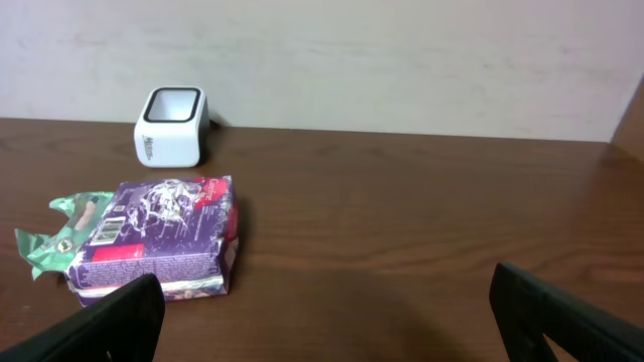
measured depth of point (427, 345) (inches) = 10.0
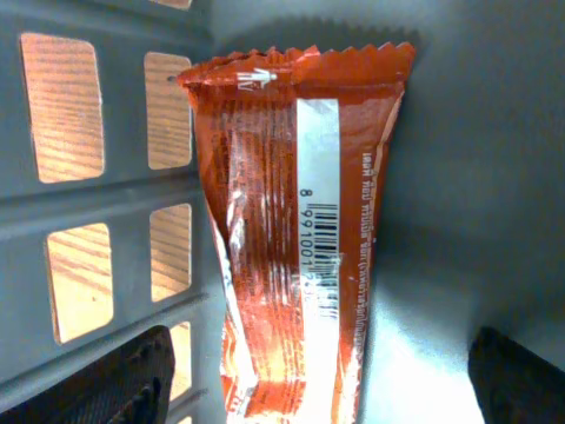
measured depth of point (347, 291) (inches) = 3.7
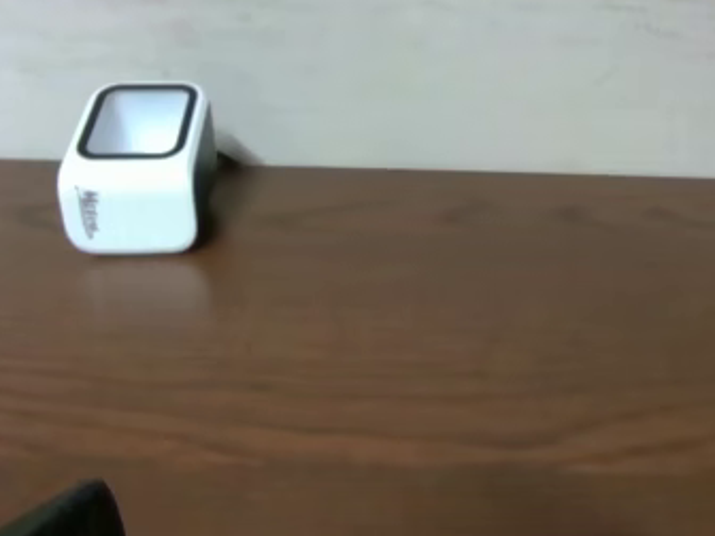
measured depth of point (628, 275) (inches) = 17.7
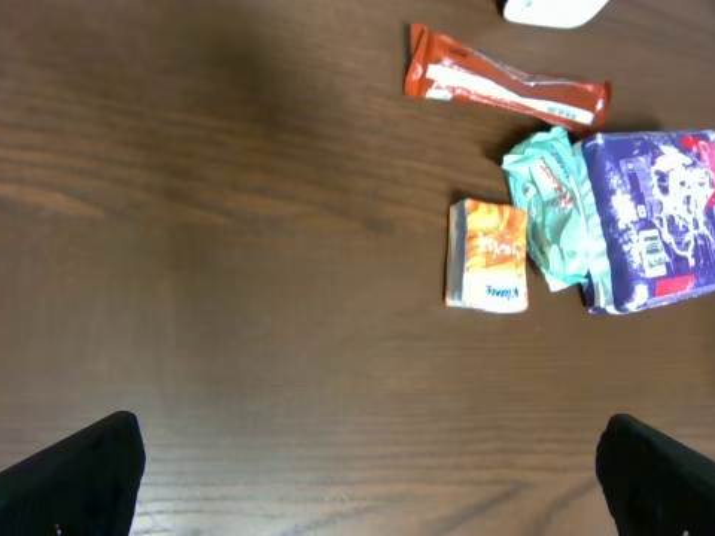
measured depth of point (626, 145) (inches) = 13.4
